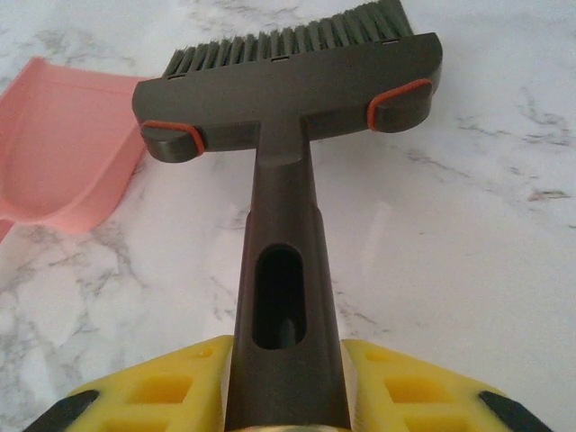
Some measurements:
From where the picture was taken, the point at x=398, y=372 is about 0.07 metres away.
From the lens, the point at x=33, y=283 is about 0.23 metres away.
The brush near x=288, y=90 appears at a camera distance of 0.16 metres.
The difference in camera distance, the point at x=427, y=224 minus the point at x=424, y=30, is -0.03 metres.
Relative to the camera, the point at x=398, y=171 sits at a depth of 0.18 metres.
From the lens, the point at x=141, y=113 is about 0.16 metres away.
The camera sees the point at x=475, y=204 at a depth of 0.16 metres.
